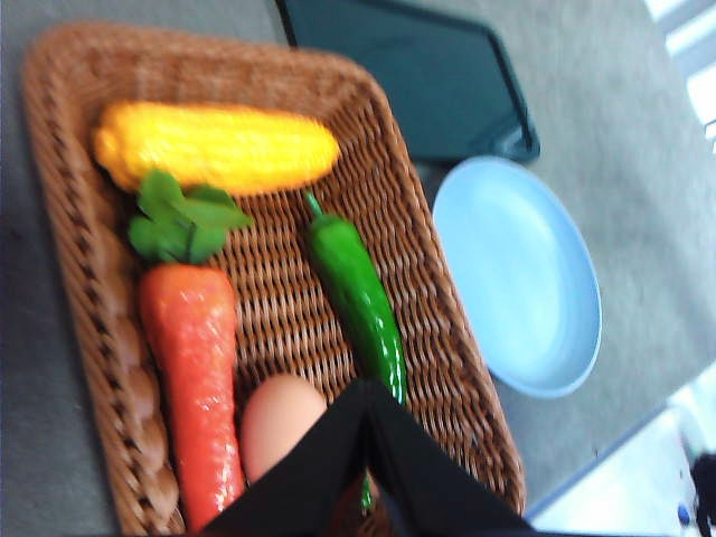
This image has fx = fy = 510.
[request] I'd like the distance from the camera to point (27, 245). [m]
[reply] The camera is 0.24m from point (27, 245).
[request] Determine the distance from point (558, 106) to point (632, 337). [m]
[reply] My estimate is 0.28m.
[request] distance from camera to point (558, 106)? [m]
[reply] 0.60m or so.
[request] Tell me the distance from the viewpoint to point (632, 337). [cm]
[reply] Close to 53cm.
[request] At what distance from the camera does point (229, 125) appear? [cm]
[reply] 26cm from the camera.
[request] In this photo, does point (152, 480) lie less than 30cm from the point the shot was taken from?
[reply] Yep.
